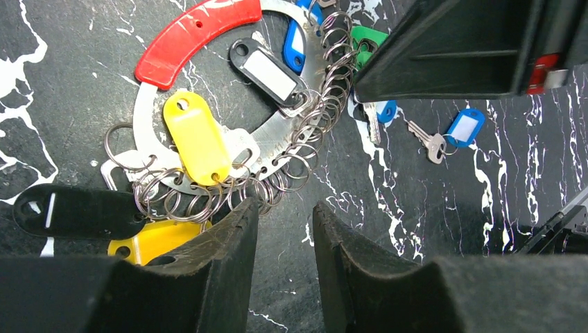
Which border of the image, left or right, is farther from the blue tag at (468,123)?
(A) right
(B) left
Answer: B
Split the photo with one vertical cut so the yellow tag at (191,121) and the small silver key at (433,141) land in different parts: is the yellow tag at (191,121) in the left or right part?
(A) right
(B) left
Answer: B
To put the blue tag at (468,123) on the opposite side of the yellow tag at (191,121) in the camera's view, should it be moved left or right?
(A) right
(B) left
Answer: B
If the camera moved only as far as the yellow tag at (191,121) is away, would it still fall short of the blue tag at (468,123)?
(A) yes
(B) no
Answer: A
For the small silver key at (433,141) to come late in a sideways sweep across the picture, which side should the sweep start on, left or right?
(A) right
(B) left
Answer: B
